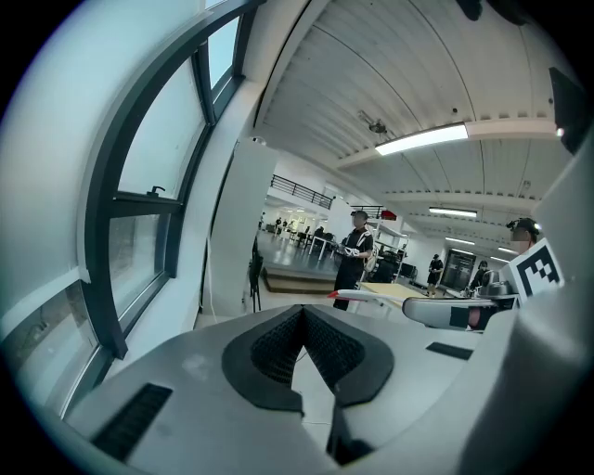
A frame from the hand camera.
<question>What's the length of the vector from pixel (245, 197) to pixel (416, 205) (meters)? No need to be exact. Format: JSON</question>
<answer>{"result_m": 4.6}</answer>
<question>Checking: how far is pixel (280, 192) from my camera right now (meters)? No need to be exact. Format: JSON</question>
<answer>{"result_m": 4.4}</answer>
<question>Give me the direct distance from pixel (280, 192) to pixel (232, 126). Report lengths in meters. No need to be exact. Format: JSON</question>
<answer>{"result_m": 3.4}</answer>
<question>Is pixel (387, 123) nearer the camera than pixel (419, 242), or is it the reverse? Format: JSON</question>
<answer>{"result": "pixel (387, 123)"}</answer>
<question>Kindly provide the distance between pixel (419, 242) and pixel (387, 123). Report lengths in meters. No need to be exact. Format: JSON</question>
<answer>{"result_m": 4.1}</answer>
